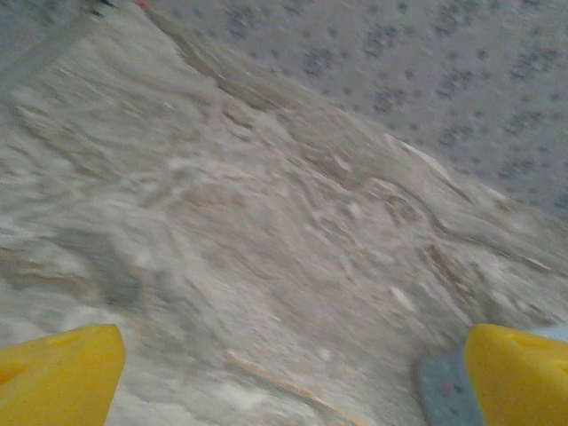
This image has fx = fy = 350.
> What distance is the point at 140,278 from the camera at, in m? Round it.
Approx. 0.28 meters.
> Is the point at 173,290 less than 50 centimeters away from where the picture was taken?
Yes.
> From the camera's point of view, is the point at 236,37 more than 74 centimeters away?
No.
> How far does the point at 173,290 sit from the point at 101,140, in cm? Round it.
Approx. 17 centimeters.
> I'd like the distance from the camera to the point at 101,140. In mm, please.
Approx. 333 millimeters.
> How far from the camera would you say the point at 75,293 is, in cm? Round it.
Approx. 26 centimeters.
